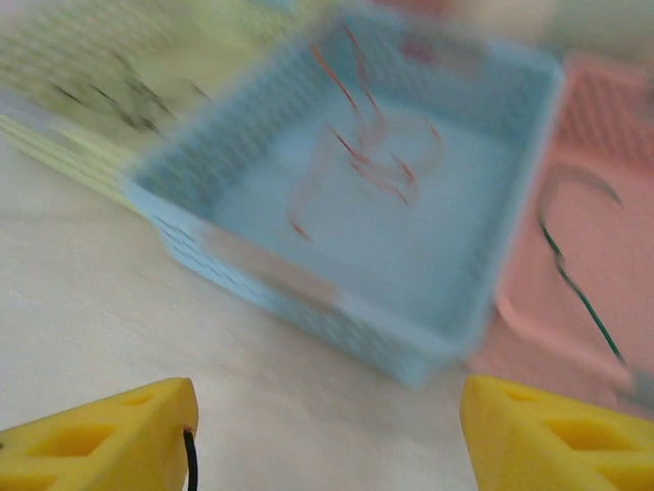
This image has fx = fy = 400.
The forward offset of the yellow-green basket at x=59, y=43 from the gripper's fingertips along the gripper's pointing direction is 34 centimeters.
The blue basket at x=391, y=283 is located 20 centimeters from the end effector's fingertips.
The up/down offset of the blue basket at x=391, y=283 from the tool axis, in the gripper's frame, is 8 centimeters down.
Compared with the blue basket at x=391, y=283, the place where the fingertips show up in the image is lower.
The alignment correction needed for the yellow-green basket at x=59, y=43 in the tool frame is 24 centimeters left and 8 centimeters up.
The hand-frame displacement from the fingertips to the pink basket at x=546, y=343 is 10 centimeters right, 5 centimeters down and 8 centimeters forward.
